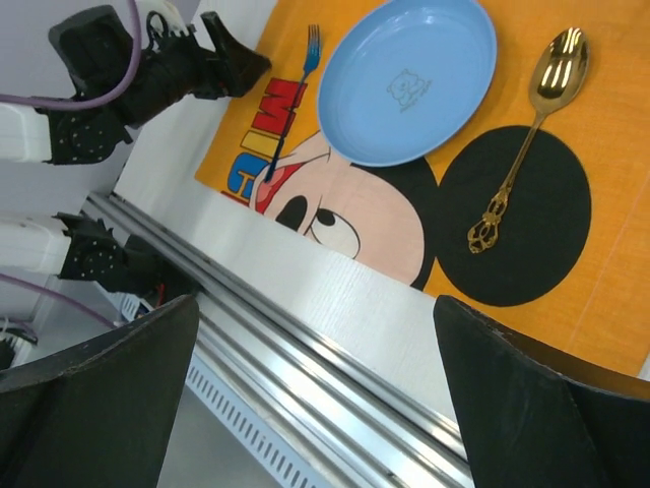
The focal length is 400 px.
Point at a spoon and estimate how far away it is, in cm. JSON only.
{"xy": [561, 70], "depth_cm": 33.2}
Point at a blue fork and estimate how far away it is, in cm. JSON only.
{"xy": [312, 58], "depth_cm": 52.2}
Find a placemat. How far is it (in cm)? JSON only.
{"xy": [563, 277], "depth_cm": 31.7}
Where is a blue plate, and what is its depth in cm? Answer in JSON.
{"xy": [407, 76], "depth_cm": 43.5}
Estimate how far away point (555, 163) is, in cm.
33.9
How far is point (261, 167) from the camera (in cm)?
53.2
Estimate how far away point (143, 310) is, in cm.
59.8
